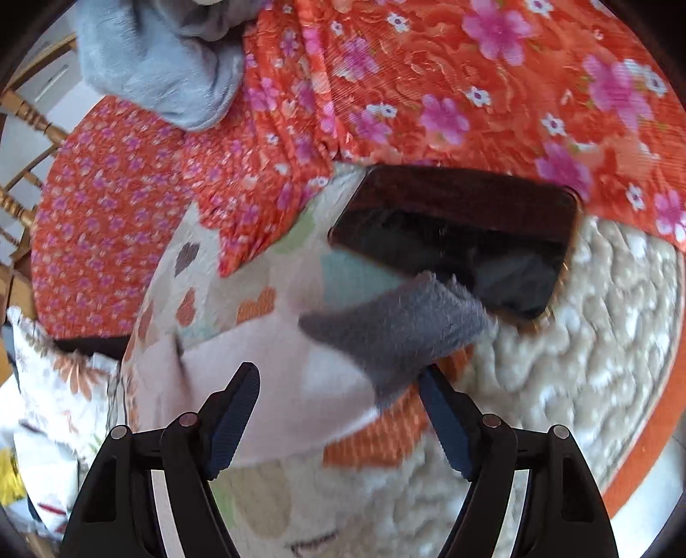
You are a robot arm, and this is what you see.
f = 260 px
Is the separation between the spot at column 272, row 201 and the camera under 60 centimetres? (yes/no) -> yes
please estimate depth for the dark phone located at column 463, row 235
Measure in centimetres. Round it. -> 14 centimetres
